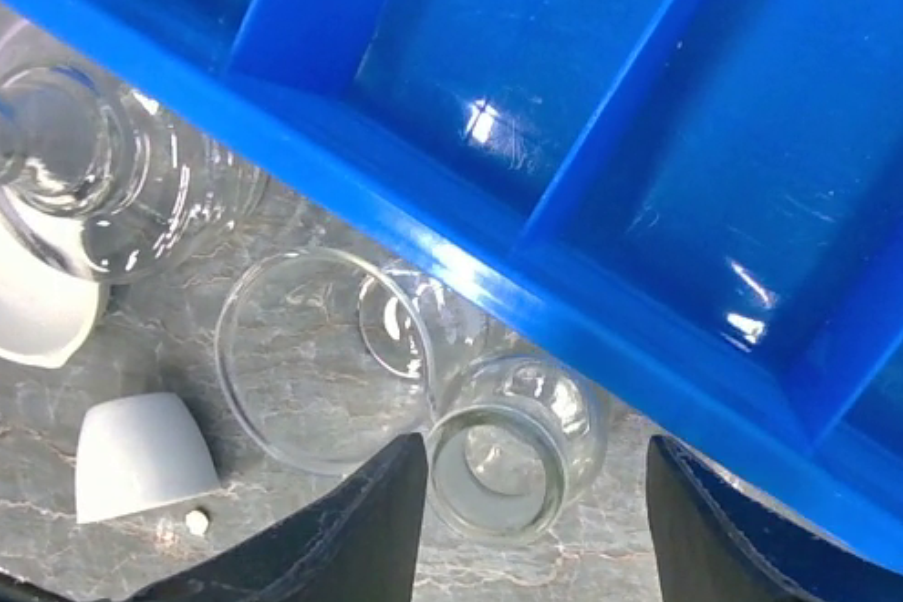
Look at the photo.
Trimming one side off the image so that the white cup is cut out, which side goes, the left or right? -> left
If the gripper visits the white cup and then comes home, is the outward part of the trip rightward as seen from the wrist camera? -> no
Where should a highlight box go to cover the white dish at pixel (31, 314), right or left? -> left
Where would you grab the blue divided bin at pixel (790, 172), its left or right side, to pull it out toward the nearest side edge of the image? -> right
